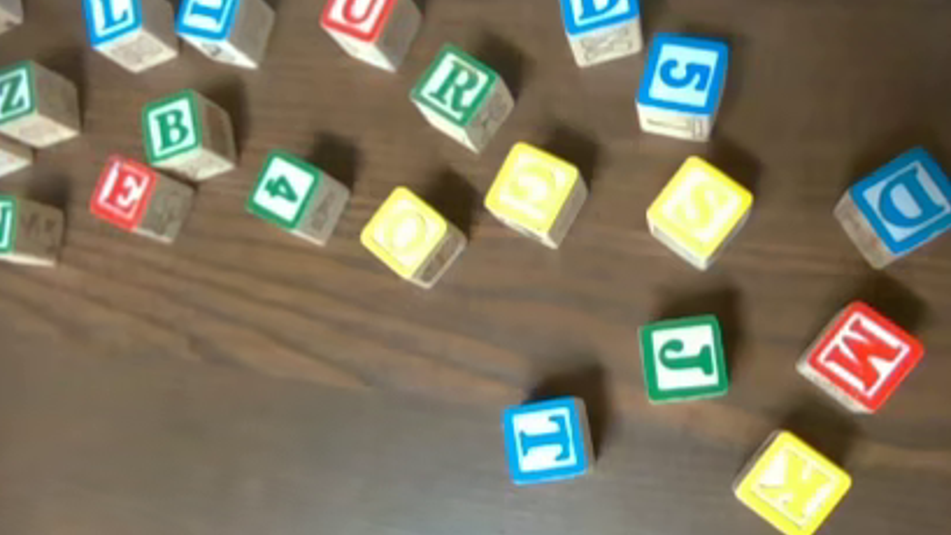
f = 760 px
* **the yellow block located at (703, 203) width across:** 30 millimeters
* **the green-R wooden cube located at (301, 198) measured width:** 39 millimeters
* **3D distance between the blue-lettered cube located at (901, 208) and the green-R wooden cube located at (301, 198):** 241 millimeters
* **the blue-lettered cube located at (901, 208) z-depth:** 272 millimeters
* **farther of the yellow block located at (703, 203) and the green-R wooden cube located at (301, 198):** the green-R wooden cube
